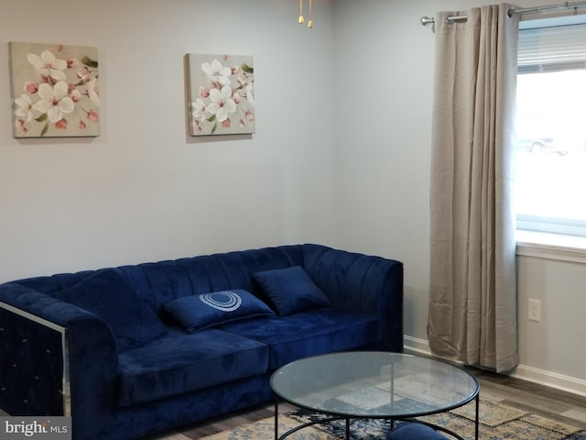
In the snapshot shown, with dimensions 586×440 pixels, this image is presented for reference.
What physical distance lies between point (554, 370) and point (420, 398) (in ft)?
4.76

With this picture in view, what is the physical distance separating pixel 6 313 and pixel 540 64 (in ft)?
10.3

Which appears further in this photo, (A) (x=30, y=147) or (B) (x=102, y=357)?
(A) (x=30, y=147)

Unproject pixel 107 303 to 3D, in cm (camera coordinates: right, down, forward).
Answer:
(-90, 41, 394)

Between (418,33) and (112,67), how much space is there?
1841 mm

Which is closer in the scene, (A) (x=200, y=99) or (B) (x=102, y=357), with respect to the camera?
(B) (x=102, y=357)

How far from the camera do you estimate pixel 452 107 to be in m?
4.59

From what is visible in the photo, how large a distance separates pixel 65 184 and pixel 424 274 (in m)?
2.23

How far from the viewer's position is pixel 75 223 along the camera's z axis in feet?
14.3

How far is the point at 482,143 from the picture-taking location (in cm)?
444

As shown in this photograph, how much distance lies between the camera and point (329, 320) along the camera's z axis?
446cm

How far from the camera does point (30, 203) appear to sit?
4.18 metres

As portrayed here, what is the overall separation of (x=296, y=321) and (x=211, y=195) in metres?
1.00

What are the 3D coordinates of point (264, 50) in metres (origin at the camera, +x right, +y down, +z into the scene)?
(-0.18, -1.06, 5.08)

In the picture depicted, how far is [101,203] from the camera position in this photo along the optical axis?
14.6ft

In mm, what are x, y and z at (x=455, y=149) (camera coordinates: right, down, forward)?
(928, -400, 4609)

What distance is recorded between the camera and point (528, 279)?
4449 millimetres

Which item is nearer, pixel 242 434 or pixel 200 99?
pixel 242 434

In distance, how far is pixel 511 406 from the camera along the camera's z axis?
4090 mm

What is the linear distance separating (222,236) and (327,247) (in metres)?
0.66

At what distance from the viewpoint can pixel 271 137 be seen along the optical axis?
5164 mm
